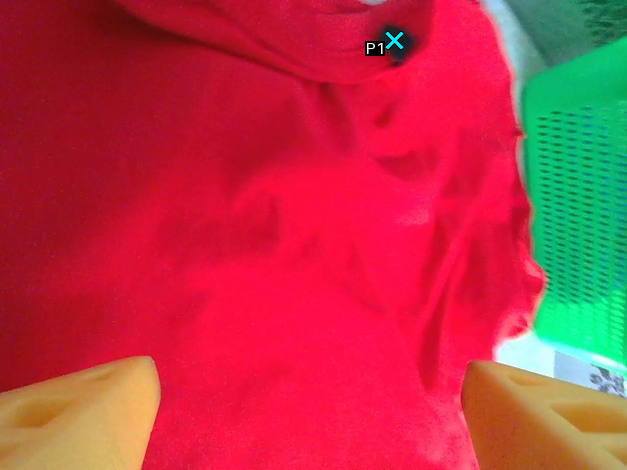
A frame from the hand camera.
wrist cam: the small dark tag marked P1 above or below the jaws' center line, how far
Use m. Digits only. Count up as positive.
+0.077
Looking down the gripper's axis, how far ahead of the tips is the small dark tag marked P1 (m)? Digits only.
0.135
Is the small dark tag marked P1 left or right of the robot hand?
right
